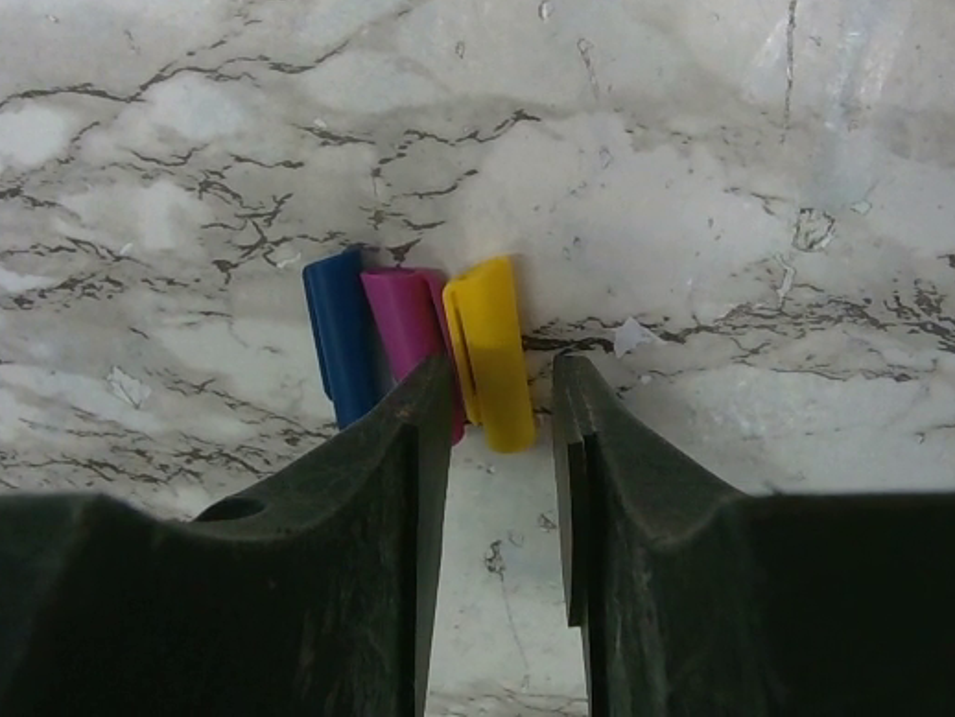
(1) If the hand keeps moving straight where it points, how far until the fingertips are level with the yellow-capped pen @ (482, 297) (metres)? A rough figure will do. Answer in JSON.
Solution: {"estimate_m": 0.01}
